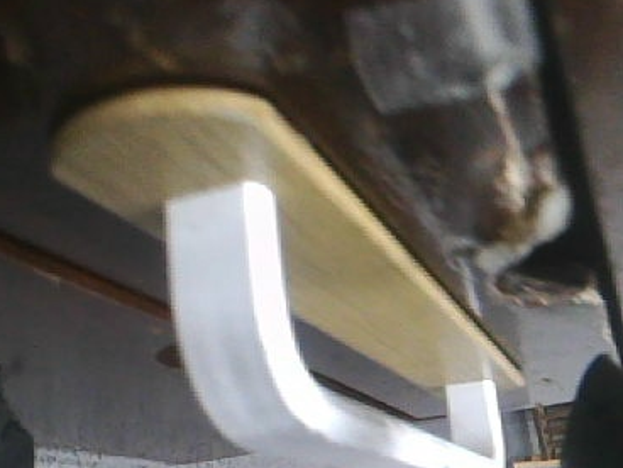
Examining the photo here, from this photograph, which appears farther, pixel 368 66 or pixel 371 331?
pixel 371 331

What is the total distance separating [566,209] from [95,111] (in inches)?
3.13

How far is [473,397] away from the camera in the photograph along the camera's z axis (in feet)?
0.78

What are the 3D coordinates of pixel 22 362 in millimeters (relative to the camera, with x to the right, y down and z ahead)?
(-62, 27, 178)

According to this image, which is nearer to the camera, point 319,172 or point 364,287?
point 319,172

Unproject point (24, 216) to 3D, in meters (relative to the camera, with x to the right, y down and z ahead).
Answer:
(-0.040, -0.002, 0.117)

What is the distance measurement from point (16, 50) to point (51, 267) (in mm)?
56

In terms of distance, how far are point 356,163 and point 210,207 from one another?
2.1cm

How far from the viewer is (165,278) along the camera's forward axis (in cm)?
14.8

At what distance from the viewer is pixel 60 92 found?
91 millimetres

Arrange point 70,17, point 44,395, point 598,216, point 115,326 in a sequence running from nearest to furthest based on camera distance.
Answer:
1. point 70,17
2. point 598,216
3. point 115,326
4. point 44,395

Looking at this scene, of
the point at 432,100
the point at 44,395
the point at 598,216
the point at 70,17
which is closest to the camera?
the point at 70,17

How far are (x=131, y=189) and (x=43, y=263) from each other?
3.5cm

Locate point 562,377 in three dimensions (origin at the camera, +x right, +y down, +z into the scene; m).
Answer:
(0.079, 0.045, 0.262)

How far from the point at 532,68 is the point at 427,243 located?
0.05 metres

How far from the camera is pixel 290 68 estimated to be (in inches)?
3.57

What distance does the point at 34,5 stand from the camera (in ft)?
0.26

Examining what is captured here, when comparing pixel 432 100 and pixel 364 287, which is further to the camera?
pixel 364 287

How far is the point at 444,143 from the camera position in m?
0.11

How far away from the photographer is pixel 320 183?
0.11 metres

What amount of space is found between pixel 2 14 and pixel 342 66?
35mm

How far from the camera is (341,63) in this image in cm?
9.1

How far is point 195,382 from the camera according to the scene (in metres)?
0.11
